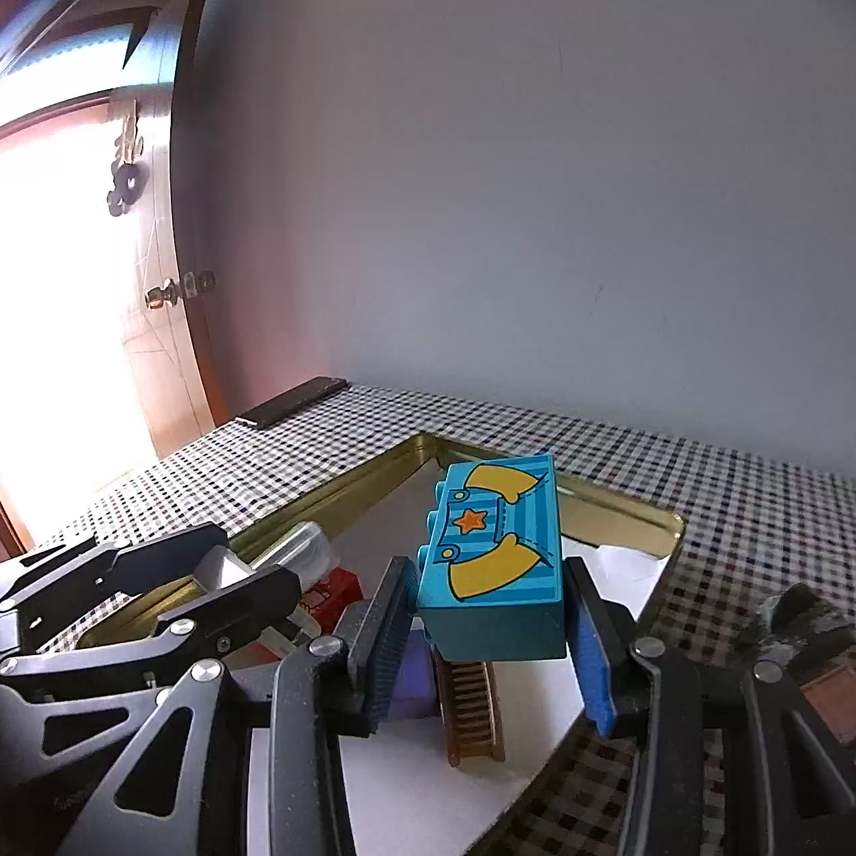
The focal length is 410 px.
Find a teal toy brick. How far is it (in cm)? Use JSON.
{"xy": [495, 562], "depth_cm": 10.6}
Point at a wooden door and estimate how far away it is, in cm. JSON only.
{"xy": [158, 302], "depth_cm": 58.2}
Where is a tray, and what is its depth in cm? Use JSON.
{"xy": [620, 500], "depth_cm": 21.1}
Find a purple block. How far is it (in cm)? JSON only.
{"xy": [411, 677], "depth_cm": 15.3}
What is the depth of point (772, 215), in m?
0.239
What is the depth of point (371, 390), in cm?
53.5
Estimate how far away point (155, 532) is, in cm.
27.4
